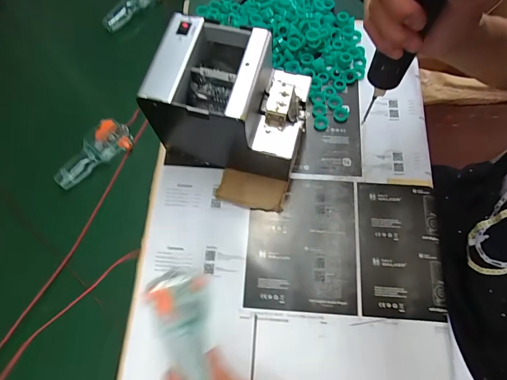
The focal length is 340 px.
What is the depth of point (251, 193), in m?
0.48
